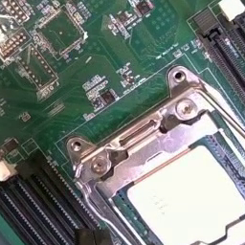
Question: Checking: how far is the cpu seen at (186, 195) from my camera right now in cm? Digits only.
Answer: 17.4

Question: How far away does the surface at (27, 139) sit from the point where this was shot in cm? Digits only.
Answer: 17.9

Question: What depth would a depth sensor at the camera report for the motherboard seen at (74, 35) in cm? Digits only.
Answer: 16.6

